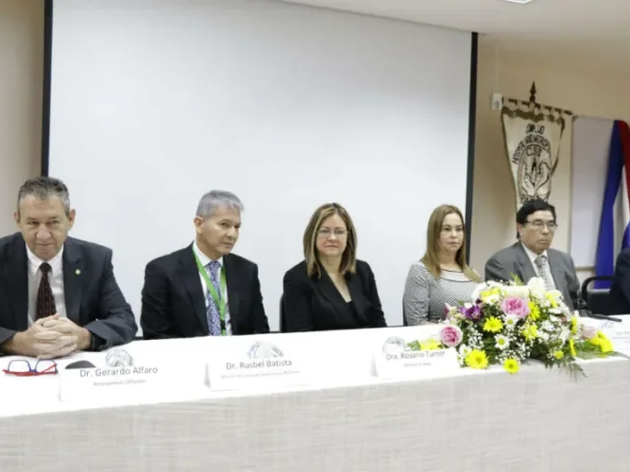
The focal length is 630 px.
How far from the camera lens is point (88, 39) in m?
3.53

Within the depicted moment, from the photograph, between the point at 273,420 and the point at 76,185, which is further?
the point at 76,185

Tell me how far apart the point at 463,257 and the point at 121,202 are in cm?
194

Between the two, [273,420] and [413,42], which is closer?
[273,420]

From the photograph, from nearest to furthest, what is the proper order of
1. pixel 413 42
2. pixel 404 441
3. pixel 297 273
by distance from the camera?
pixel 404 441, pixel 297 273, pixel 413 42

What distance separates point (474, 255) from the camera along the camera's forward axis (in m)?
5.44

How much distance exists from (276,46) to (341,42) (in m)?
0.46

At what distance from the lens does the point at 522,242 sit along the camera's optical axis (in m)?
3.33

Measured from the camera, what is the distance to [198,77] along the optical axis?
380cm

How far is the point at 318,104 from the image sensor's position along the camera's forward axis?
4150 mm

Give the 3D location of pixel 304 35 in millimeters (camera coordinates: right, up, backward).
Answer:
(-66, 1291, -4059)

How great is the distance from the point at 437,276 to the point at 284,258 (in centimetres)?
136

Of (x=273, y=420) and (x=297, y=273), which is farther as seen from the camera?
(x=297, y=273)

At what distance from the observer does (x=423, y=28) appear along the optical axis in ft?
14.4

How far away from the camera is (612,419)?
1.87 m

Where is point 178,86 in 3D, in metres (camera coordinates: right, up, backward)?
(-0.81, 0.88, -3.74)

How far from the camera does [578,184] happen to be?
5.84 m

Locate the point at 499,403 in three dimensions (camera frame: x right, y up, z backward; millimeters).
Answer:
(506, -461, -1716)

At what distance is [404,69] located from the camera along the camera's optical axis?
4.37 meters

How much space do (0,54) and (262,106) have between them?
59.4 inches

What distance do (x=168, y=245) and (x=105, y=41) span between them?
3.96 feet

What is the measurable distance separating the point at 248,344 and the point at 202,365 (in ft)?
0.93

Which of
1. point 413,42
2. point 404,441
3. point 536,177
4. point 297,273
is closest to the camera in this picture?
point 404,441
